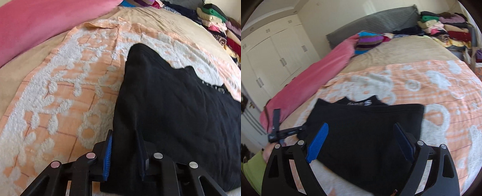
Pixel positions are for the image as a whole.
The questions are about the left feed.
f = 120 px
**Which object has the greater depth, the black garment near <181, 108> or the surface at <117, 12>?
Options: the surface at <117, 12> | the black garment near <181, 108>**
the surface at <117, 12>

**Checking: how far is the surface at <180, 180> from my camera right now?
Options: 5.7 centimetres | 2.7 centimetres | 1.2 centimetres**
5.7 centimetres

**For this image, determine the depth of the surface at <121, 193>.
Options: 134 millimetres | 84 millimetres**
84 millimetres

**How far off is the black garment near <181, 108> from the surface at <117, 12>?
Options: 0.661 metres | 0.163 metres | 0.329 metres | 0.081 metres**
0.661 metres

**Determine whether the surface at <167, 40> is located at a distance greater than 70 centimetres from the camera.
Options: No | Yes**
No

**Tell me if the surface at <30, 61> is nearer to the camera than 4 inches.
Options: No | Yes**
No

